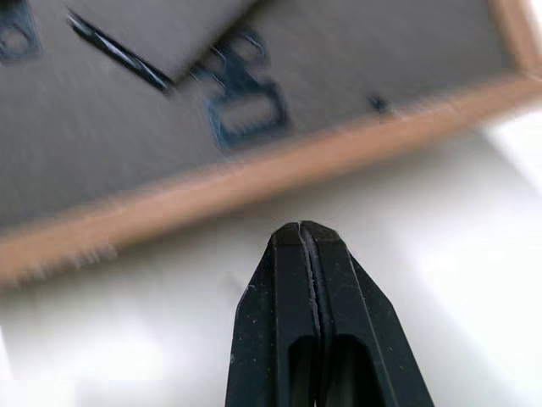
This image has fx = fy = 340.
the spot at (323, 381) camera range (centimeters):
6.2
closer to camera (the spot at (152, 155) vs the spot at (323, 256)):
spot at (323, 256)
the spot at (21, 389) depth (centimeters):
10.2
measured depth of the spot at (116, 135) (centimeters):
10.8
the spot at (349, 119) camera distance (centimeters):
11.9
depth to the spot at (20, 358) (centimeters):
10.5
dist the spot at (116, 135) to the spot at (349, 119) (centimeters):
7.9
